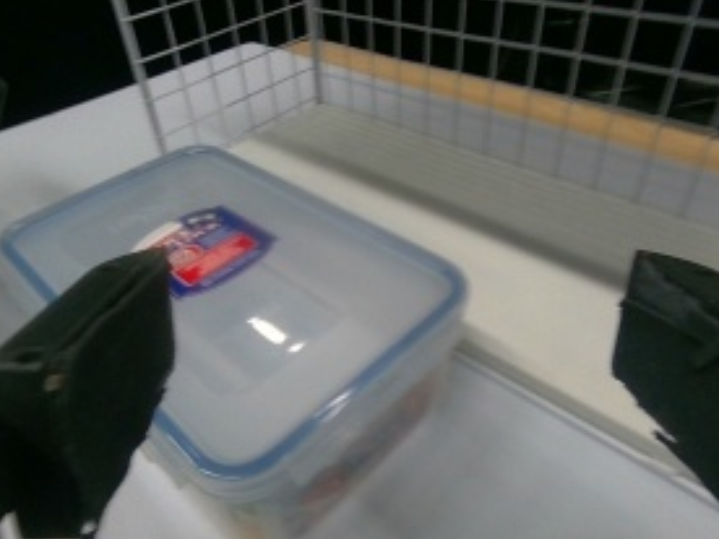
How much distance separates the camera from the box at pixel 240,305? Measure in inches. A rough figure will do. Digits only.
8
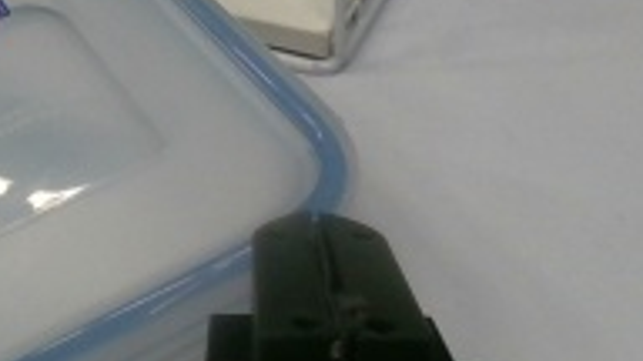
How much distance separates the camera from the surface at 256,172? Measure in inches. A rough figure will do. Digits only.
8
